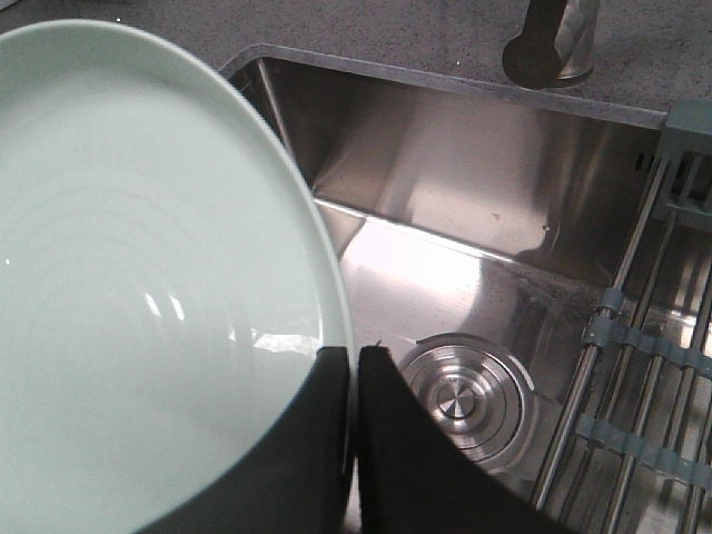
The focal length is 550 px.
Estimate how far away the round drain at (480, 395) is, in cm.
49.5
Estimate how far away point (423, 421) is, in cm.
8.5
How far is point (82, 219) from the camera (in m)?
0.17
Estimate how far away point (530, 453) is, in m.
0.46
